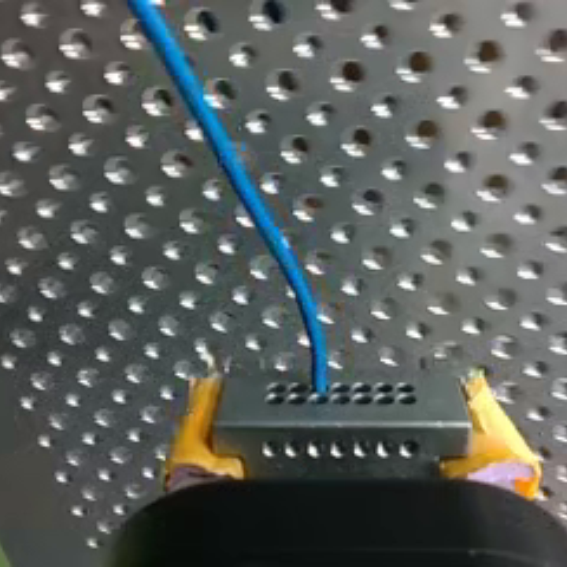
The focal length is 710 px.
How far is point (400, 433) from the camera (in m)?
0.112
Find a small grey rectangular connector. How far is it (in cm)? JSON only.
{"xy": [379, 428], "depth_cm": 11.2}
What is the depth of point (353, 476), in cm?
11.6
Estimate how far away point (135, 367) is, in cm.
27.8
